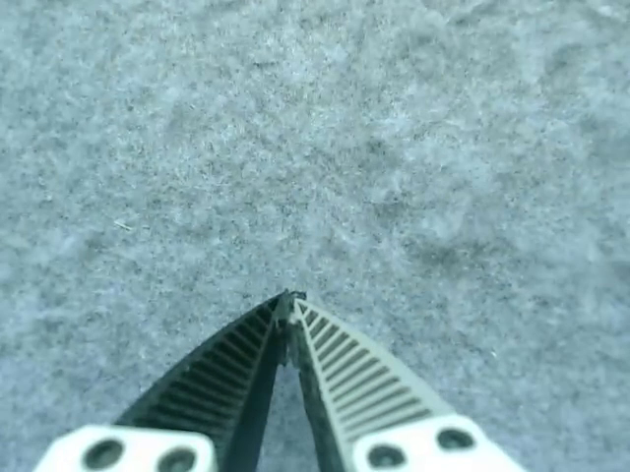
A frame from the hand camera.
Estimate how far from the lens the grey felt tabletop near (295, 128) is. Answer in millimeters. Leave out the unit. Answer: 147
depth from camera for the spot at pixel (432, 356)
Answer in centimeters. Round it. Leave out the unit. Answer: 13
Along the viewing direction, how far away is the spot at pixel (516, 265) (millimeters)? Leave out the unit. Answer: 136
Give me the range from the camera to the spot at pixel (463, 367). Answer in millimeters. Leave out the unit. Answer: 134
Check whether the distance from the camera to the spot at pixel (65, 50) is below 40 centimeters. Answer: Yes.
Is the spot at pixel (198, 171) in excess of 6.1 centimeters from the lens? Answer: Yes.
